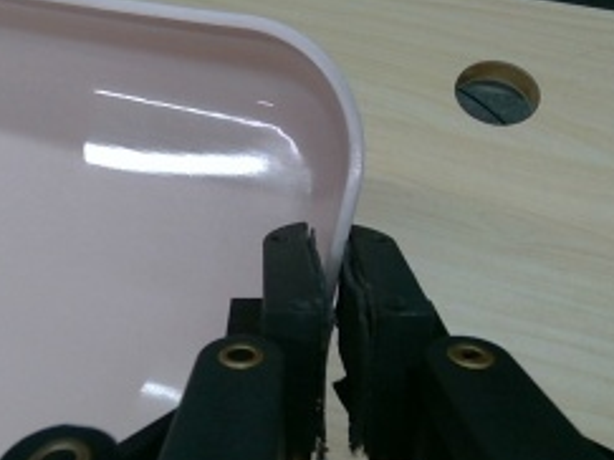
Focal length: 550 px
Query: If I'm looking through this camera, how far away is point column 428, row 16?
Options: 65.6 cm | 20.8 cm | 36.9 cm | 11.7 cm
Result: 36.9 cm
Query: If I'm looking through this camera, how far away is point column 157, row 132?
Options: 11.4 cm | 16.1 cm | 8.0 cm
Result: 16.1 cm
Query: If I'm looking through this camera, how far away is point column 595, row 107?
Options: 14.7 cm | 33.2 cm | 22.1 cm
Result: 33.2 cm
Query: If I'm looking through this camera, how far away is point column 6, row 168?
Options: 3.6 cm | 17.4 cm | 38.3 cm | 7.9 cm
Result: 17.4 cm
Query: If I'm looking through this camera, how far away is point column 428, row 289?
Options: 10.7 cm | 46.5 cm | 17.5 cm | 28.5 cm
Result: 28.5 cm
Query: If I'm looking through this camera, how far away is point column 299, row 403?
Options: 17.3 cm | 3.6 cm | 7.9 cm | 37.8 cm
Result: 7.9 cm
